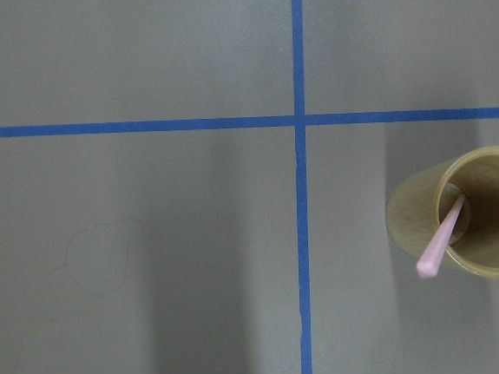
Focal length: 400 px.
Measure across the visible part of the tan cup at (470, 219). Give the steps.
Physical size ≈ 7.3 cm
Edge pixels: (470, 152), (470, 272)
Apparent size = 272 − 152 = 120 px
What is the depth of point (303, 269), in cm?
37.2
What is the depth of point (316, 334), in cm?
37.0
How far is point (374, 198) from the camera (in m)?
0.371
